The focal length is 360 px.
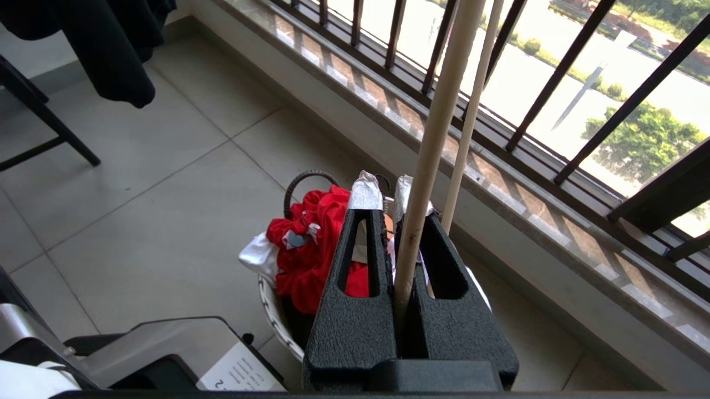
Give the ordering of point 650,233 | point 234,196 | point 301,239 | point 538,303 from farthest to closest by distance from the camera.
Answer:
point 234,196 → point 538,303 → point 650,233 → point 301,239

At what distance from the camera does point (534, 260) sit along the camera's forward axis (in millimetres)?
872

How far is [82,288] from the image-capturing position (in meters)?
0.93

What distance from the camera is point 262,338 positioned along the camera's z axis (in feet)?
2.93

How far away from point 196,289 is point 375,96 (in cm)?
70.0

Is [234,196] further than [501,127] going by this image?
Yes

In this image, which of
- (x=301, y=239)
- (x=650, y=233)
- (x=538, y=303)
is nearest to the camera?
(x=301, y=239)

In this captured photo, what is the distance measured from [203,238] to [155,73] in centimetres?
76.2

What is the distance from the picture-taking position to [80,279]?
0.94 meters

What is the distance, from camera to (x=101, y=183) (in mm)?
1097

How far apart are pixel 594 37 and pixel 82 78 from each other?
159.9 centimetres

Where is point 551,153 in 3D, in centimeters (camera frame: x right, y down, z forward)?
(44.9, -10.9, 83.6)

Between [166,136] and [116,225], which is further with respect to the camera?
[166,136]

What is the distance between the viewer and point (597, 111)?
69.9 centimetres

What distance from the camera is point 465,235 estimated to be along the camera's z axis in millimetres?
1018

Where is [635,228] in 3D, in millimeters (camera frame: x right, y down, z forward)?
(580, 58, 751)

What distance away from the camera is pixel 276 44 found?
3.633ft

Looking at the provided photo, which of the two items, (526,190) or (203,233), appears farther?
(203,233)

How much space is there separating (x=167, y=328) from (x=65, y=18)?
51.5cm

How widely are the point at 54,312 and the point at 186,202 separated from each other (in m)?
0.41

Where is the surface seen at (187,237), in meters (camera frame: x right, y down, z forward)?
(-0.485, 0.105, 1.021)

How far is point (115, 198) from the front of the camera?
107.2 cm

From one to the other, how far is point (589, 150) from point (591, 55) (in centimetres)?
17.6
